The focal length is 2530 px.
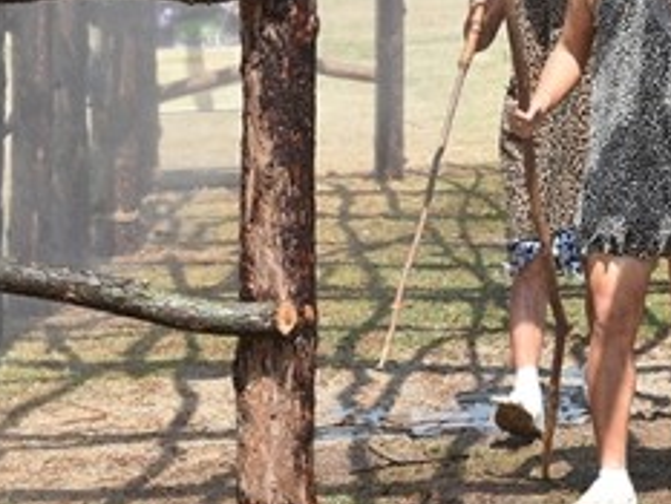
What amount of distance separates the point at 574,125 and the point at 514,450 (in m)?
1.07

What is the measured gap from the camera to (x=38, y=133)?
39.1 ft

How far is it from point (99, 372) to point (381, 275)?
2.65m

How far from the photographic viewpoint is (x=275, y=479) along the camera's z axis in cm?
561

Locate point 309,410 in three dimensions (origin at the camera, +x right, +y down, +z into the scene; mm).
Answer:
(-56, 349, 5629)

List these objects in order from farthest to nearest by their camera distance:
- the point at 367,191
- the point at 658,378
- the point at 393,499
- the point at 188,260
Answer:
1. the point at 367,191
2. the point at 188,260
3. the point at 658,378
4. the point at 393,499

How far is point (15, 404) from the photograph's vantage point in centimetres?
937

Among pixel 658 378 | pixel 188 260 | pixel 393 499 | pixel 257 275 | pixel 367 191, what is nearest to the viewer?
pixel 257 275

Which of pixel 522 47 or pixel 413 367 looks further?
pixel 413 367

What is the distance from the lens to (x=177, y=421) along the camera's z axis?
8915 millimetres

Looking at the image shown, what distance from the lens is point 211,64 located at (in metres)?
24.4

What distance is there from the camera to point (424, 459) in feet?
26.7

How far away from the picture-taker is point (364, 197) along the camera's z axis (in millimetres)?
15264

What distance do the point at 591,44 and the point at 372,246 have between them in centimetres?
619

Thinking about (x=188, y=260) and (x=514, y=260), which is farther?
(x=188, y=260)

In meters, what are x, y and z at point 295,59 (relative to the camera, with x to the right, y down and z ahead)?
(-0.09, -0.42, 5.51)

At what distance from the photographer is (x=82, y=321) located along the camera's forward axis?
444 inches

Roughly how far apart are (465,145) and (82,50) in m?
5.49

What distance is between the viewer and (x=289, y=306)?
18.2ft

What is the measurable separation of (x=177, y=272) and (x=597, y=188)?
586 centimetres

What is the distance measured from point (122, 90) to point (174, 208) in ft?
2.90

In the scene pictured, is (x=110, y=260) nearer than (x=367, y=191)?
Yes

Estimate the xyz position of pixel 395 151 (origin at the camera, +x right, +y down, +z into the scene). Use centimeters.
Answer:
(38, -64, 1613)
